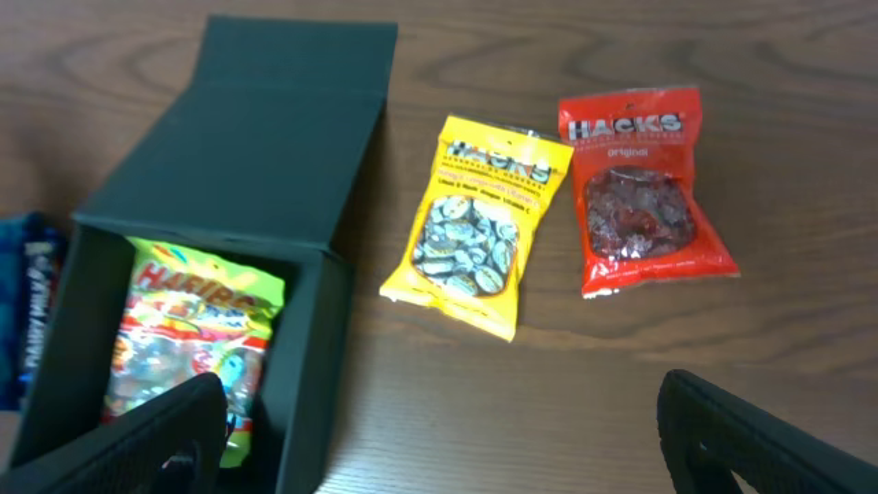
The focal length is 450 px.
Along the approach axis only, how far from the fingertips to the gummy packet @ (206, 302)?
233 millimeters ahead.
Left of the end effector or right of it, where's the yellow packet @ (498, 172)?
My answer: right.
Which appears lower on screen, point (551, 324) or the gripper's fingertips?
In the image, the gripper's fingertips appear lower than point (551, 324).
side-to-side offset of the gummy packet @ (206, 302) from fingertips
It comes to 186 millimeters to the left.
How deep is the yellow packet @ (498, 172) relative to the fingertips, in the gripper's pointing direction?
290 millimeters or so.
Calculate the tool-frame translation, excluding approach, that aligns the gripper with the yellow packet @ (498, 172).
Go 51 millimeters to the right and 28 millimeters down.
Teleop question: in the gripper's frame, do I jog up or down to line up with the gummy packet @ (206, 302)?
For pointing at the gummy packet @ (206, 302), the required vertical shift in the gripper's own frame is down.
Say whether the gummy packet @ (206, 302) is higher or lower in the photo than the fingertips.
The gummy packet @ (206, 302) is higher in the photo.
